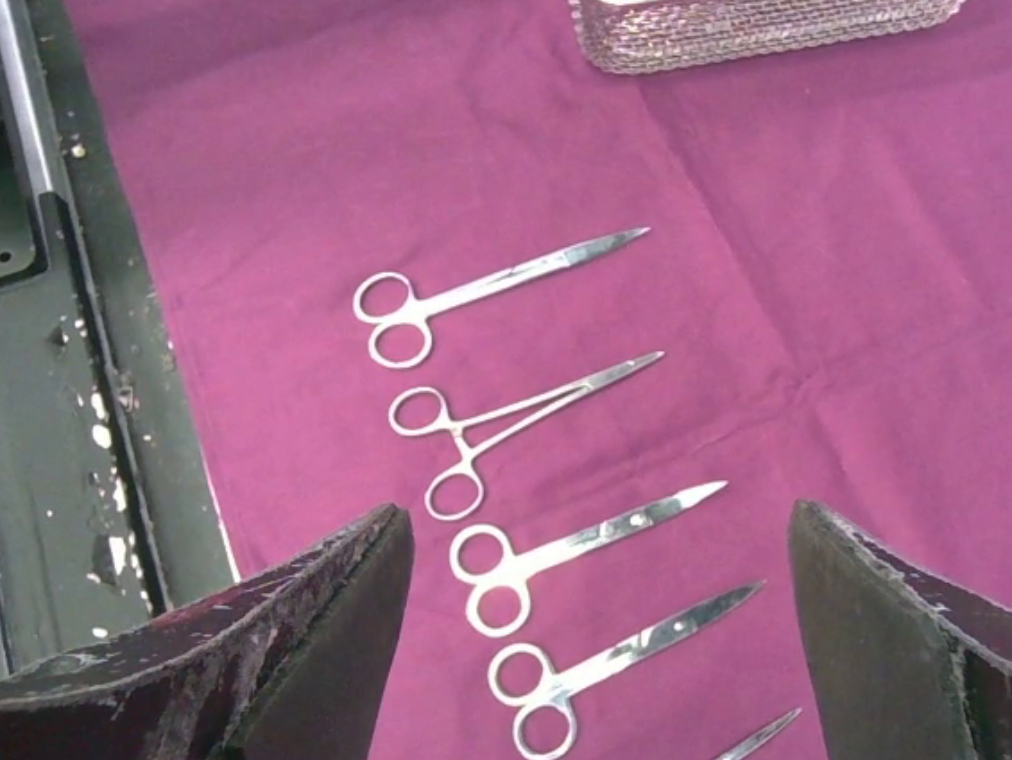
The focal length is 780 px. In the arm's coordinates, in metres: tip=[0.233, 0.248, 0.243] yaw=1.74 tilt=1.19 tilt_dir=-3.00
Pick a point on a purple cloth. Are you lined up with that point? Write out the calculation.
Purple cloth: pixel (1002, 318)
Spot straight below the gripper: (577, 612)
Gap right in the image ≈ 0.225 m
Gap up in the image ≈ 0.154 m
Image right, in the arm's axes = (cos(yaw), sin(yaw)) = (cos(1.74), sin(1.74)) = (-0.168, 0.986)
Image up, in the arm's axes = (-sin(yaw), cos(yaw)) = (-0.986, -0.168)
Move = gap right * image right + gap up * image up = 0.225 * (-0.168, 0.986) + 0.154 * (-0.986, -0.168) = (-0.190, 0.196) m
Target = tip + move = (0.233, 0.248) + (-0.190, 0.196) = (0.043, 0.444) m
Length of the move = sqrt((-0.190)^2 + 0.196^2) = 0.273 m
Lined up (within 0.02 m)? 0.273 >= 0.02, so no
